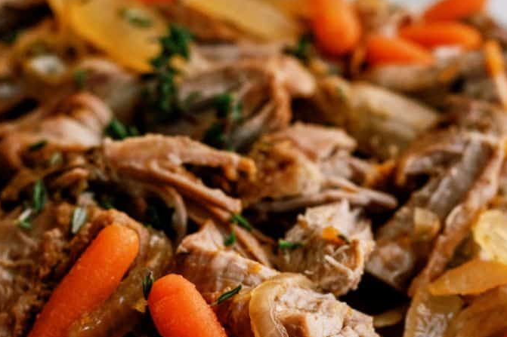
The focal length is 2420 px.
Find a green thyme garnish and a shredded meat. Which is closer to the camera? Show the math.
Green thyme garnish: at (166, 73), depth ≈ 66.0 cm
Shredded meat: at (305, 327), depth ≈ 56.1 cm
Compare the depths: 56.1 < 66.0
Closer: shredded meat
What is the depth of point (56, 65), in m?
0.680
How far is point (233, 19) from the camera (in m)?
0.697
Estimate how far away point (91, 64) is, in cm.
66.4
